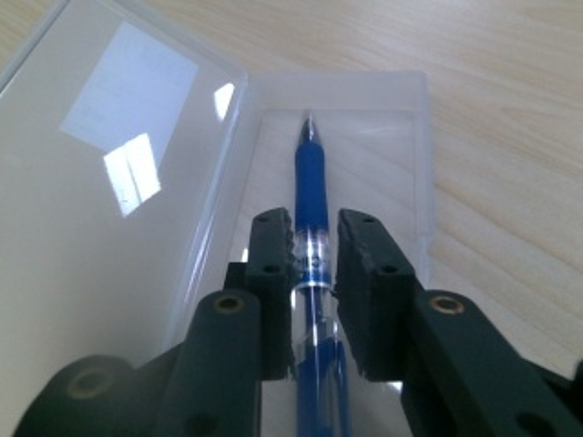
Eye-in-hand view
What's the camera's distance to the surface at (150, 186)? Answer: roughly 128 millimeters
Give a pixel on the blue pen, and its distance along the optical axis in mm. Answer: (312, 193), 125 millimeters
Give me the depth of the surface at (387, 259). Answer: roughly 78 millimeters
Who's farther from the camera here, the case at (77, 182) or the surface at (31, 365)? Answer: the case at (77, 182)
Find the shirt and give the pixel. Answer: not visible
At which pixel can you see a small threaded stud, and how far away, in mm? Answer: no small threaded stud visible
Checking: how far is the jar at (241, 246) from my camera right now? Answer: no jar in view
